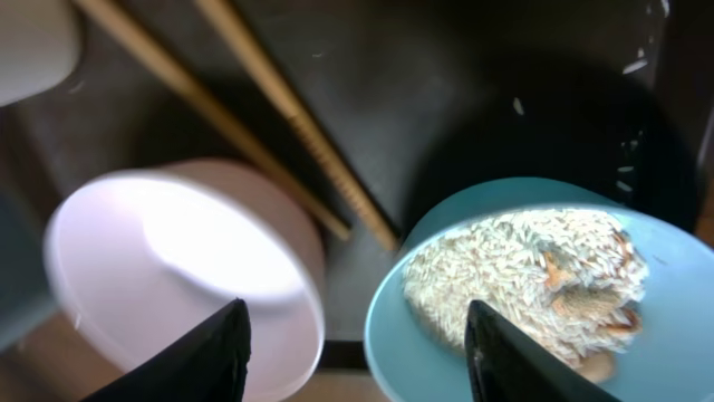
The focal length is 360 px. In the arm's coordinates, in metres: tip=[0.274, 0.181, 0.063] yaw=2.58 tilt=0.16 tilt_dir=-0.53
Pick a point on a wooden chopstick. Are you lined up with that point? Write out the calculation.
Wooden chopstick: pixel (229, 126)
Going straight down, the gripper lands at: (381, 209)
Error right in the picture ≈ -0.066 m
Error up in the picture ≈ 0.035 m
Picture right, in the arm's axes = (cos(yaw), sin(yaw)) = (cos(2.58), sin(2.58)) = (-0.846, 0.533)
Picture up, in the arm's axes = (-sin(yaw), cos(yaw)) = (-0.533, -0.846)
Move = error right * picture right + error up * picture up = -0.066 * (-0.846, 0.533) + 0.035 * (-0.533, -0.846) = (0.037, -0.065) m
Target = tip + move = (0.274, 0.181) + (0.037, -0.065) = (0.311, 0.116) m
Distance to move = sqrt(0.037^2 + (-0.065)^2) = 0.075 m
Lined up (within 0.02 m)? 0.075 >= 0.02, so no
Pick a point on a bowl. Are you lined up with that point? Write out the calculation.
Bowl: pixel (665, 369)
Going straight down, the gripper lands at: (381, 209)
Error right in the picture ≈ 0.114 m
Error up in the picture ≈ -0.046 m
Picture right, in the arm's axes = (cos(yaw), sin(yaw)) = (cos(2.58), sin(2.58)) = (-0.846, 0.533)
Picture up, in the arm's axes = (-sin(yaw), cos(yaw)) = (-0.533, -0.846)
Move = error right * picture right + error up * picture up = 0.114 * (-0.846, 0.533) + (-0.046) * (-0.533, -0.846) = (-0.072, 0.100) m
Target = tip + move = (0.274, 0.181) + (-0.072, 0.100) = (0.202, 0.281) m
Distance to move = sqrt((-0.072)^2 + 0.100^2) = 0.123 m
Lined up (within 0.02 m)? 0.123 >= 0.02, so no
